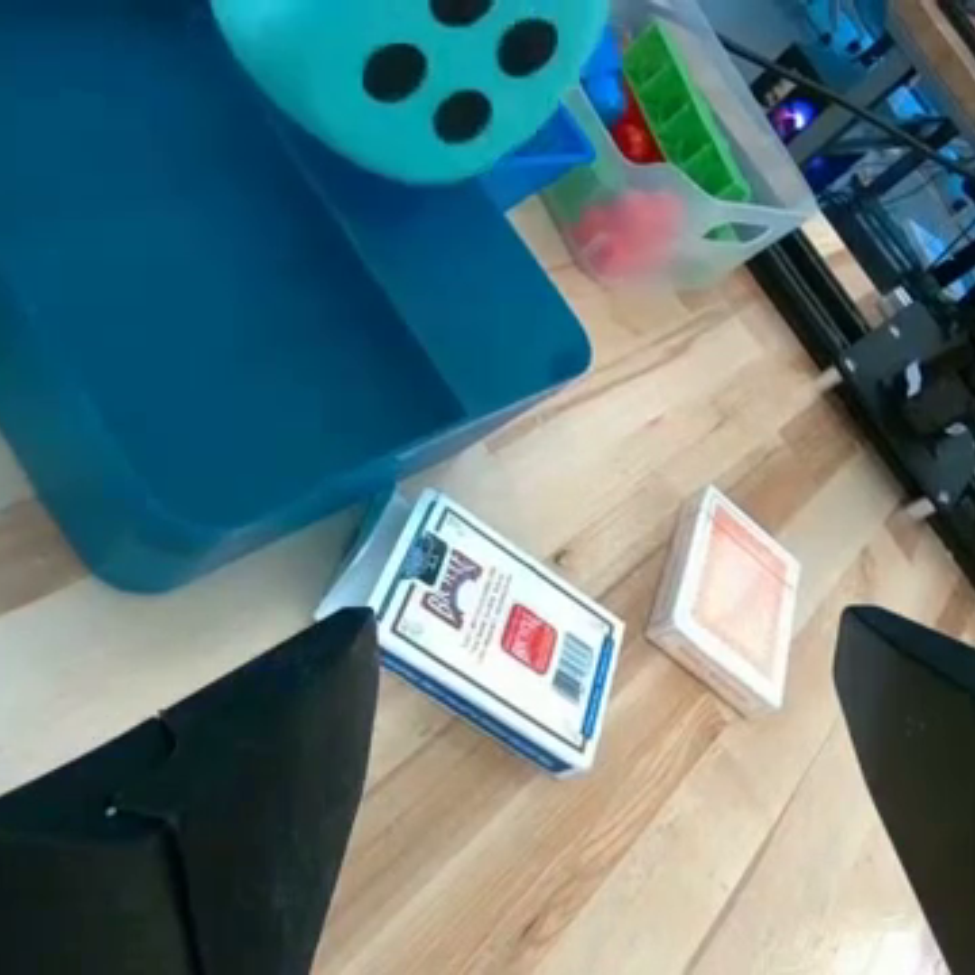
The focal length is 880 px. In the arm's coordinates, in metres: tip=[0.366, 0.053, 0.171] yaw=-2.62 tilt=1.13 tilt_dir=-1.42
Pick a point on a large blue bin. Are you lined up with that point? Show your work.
Large blue bin: pixel (245, 323)
Where the gripper would land if lowered vertically: (163, 913)
Offset right in the image ~ -0.024 m (measured parallel to the ground, though from here the point appears right of the landing spot)
Offset up in the image ~ 0.199 m
Image right, in the arm's axes = (cos(yaw), sin(yaw)) = (cos(-2.62), sin(-2.62)) = (-0.867, -0.498)
Image up, in the arm's axes = (-sin(yaw), cos(yaw)) = (0.498, -0.867)
Move = offset right * image right + offset up * image up = -0.024 * (-0.867, -0.498) + 0.199 * (0.498, -0.867) = (0.120, -0.161) m
Target = tip + move = (0.366, 0.053) + (0.120, -0.161) = (0.486, -0.108) m
Length of the move = sqrt(0.120**2 + (-0.161)**2) = 0.201 m
Lined up (within 0.02 m)? 0.201 >= 0.02, so no
